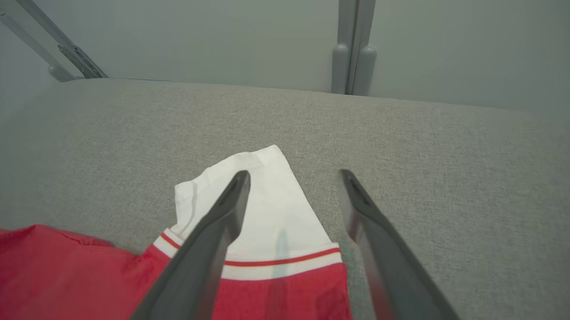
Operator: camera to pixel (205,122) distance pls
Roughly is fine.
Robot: It's 0.28 meters away.
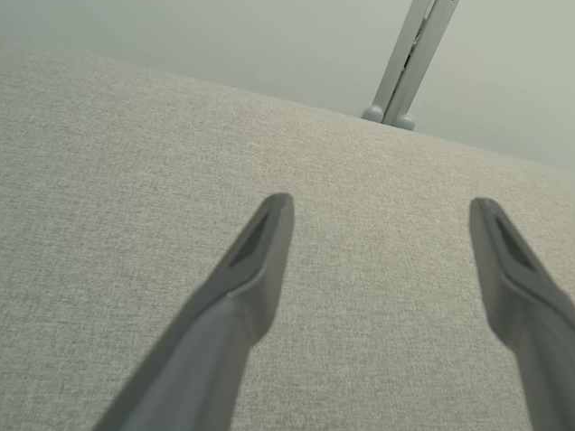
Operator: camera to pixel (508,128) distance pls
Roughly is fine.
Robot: It's 0.84 meters away.
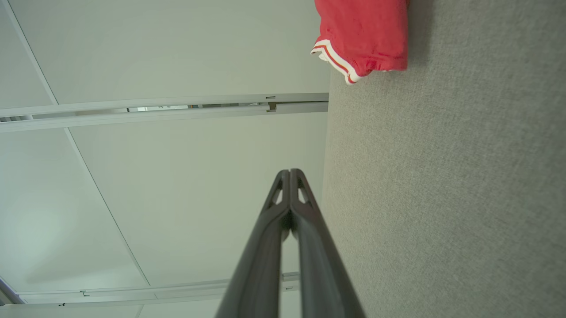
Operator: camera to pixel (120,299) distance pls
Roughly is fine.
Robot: It's 1.21 meters away.
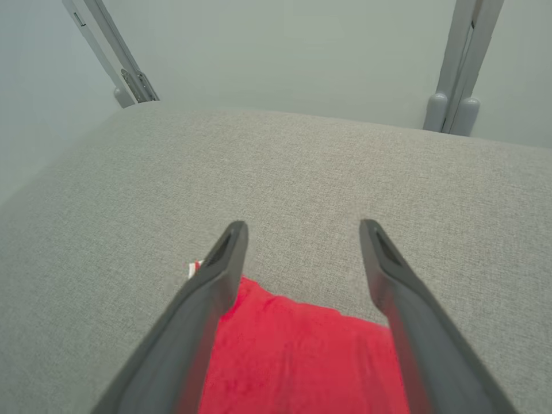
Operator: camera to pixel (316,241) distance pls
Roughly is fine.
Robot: It's 0.28 meters away.
